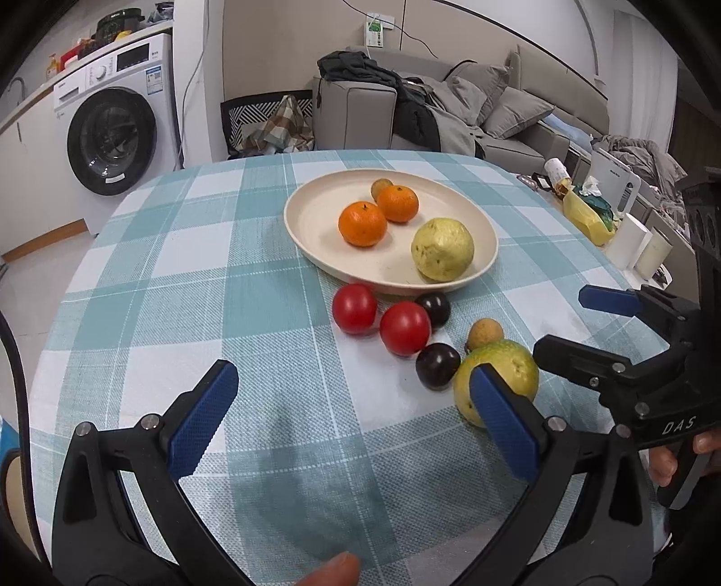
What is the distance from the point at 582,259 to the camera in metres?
0.27

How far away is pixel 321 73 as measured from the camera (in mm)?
899

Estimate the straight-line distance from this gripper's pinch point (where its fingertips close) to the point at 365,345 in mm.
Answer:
42

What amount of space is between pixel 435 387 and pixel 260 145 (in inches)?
57.18

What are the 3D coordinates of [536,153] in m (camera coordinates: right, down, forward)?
(0.969, -0.689, 1.114)

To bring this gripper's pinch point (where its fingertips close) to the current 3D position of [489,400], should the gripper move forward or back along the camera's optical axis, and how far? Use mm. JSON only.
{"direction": "back", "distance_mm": 44}

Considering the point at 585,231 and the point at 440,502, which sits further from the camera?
the point at 585,231

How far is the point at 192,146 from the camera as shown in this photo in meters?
0.86

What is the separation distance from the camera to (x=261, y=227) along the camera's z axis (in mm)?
256

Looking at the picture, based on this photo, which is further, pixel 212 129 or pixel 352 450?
pixel 212 129

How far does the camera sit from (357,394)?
14.7cm

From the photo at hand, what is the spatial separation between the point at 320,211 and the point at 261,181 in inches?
4.89

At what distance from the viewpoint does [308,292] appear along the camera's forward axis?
0.20 meters

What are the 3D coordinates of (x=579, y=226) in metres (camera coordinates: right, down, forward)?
(0.524, -0.131, 0.474)

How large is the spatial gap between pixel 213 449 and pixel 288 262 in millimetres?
152

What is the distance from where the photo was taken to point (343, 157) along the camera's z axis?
0.41 m

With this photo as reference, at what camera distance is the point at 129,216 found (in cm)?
26.9

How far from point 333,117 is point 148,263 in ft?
3.15

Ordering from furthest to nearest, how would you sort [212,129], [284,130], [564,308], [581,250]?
[284,130]
[212,129]
[581,250]
[564,308]

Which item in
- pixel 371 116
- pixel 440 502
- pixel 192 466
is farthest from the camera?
pixel 371 116

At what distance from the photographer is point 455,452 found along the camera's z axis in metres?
0.12

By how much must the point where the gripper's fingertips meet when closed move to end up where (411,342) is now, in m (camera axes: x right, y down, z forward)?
(0.033, -0.001, 0.022)

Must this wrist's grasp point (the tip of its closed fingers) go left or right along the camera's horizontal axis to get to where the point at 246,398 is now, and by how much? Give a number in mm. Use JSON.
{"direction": "left", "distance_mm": 60}

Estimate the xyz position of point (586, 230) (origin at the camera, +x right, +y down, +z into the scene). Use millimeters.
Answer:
(531, -121, 455)

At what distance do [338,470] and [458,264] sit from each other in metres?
0.15

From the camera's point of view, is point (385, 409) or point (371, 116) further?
point (371, 116)

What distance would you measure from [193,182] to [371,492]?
410mm
